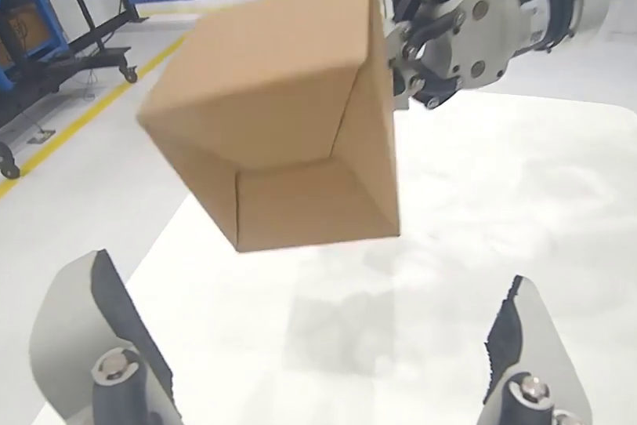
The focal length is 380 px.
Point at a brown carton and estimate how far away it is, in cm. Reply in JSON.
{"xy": [270, 109], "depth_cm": 11.6}
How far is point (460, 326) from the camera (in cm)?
32.4
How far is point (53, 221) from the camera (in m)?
1.448
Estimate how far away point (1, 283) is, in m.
1.252
